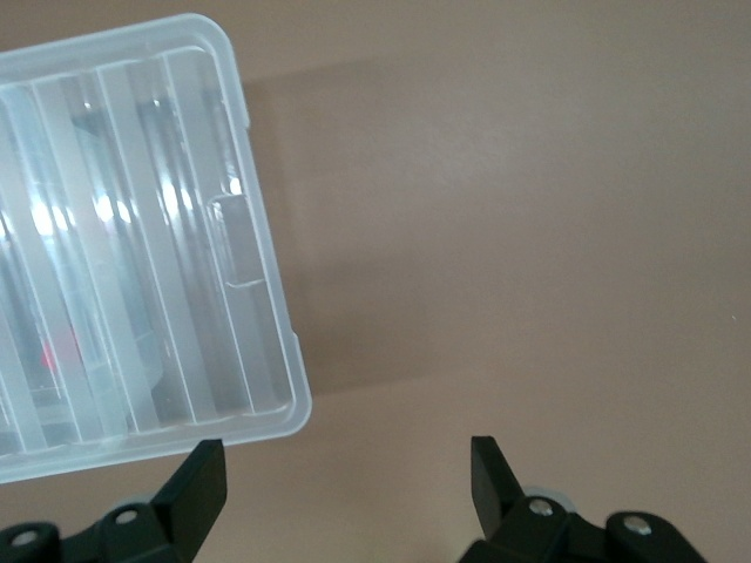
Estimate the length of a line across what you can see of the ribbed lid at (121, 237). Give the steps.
Physical size ≈ 39.2 cm
Edge pixels: (87, 35), (158, 456)
Size in the image = √((158 - 87)² + (456 - 35)²) = 427 px
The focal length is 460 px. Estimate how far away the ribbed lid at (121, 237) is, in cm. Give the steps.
Distance = focal length × physical size / size in the image = 460 × 39.2 / 427 = 42.2 cm
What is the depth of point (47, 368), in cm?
45.4
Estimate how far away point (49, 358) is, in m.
0.453
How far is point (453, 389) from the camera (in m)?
0.626
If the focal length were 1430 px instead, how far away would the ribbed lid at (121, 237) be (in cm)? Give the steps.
Distance = focal length × physical size / size in the image = 1430 × 39.2 / 427 = 131.3 cm
